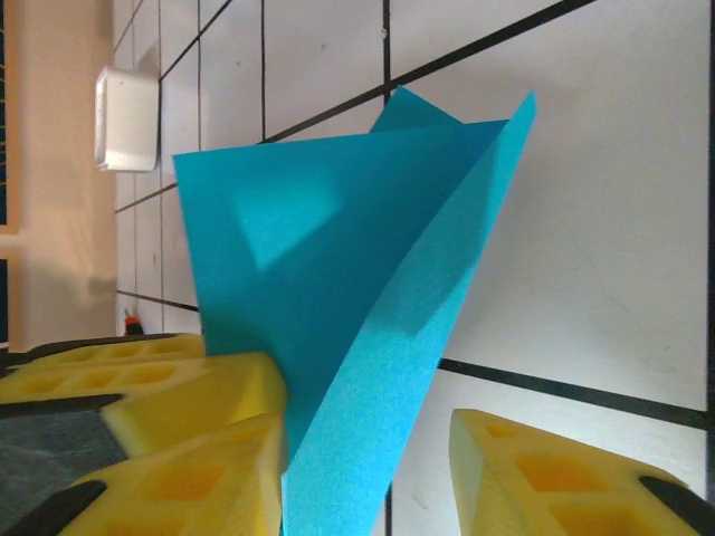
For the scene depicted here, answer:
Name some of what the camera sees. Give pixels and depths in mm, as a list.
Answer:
- plane (336,280): 109 mm

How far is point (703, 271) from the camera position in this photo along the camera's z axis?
9.2 centimetres

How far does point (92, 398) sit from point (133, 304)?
44.4 centimetres

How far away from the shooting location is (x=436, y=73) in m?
0.148

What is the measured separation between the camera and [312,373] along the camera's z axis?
11.2cm

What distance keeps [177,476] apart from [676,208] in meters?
0.113

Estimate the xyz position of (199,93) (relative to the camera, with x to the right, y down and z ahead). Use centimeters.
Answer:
(-11.6, -13.2, 32.2)

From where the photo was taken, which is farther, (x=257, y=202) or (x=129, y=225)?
(x=129, y=225)

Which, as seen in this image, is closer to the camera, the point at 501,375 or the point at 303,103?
the point at 501,375

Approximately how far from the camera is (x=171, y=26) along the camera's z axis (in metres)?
0.370

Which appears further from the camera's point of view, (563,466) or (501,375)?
(501,375)

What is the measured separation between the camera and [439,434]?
149mm

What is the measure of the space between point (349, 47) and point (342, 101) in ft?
0.071

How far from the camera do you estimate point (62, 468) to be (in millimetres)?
83

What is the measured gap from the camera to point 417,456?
157mm

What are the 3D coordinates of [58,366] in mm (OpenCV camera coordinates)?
(-77, 24, 113)

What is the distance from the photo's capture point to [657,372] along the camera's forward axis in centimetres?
9.9

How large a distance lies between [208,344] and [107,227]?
0.592 metres
